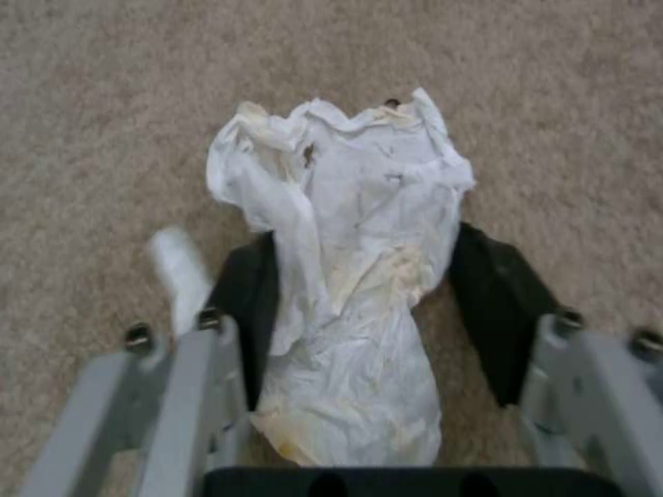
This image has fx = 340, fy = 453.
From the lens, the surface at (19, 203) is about 14.7 cm away.
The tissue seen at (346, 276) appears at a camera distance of 11.6 cm.
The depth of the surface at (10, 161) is 15.2 cm.
